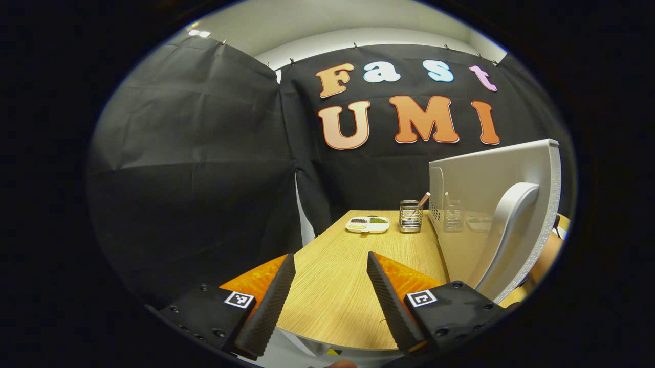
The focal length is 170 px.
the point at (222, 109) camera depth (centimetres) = 57
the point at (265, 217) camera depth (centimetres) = 79
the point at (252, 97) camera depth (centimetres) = 74
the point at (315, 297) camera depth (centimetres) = 23
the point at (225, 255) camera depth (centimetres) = 55
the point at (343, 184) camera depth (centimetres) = 99
